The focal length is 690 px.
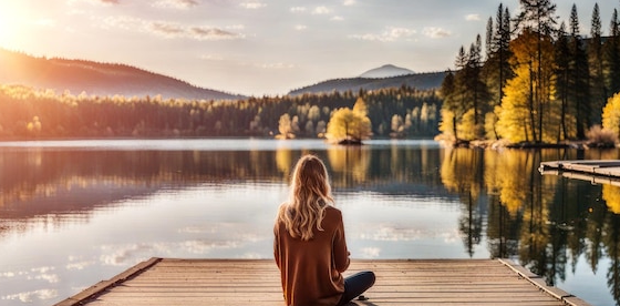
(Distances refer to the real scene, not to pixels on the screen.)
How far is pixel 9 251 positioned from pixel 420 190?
19842mm

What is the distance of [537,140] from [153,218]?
59.0 meters

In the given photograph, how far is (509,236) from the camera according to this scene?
18628mm

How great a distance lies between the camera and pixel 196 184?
35.9 metres

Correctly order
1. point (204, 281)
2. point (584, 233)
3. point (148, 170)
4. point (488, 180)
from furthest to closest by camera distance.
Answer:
point (148, 170)
point (488, 180)
point (584, 233)
point (204, 281)

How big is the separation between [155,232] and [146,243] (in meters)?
1.99

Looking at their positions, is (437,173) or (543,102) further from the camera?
(543,102)

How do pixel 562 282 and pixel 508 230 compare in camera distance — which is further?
pixel 508 230

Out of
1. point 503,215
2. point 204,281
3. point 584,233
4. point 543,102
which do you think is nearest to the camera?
point 204,281

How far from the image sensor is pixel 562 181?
112 ft

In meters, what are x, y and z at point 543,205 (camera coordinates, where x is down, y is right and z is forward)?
(1.91, 8.46, 25.22)

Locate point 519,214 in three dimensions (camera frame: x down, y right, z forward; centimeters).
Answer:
(203, 694, 2295)

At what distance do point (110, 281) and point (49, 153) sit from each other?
68162mm

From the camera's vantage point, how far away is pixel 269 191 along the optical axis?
32306 mm

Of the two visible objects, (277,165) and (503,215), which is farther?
(277,165)

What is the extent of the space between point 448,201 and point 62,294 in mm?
18045

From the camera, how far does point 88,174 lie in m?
41.7

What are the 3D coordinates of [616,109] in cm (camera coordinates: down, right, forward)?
(-464, 3252, 7397)

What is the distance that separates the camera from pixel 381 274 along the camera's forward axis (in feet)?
34.7

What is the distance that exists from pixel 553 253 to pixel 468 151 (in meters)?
57.3

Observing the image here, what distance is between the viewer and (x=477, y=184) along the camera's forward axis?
1331 inches

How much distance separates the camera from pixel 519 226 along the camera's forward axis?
66.7 feet

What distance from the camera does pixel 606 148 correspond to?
7285cm
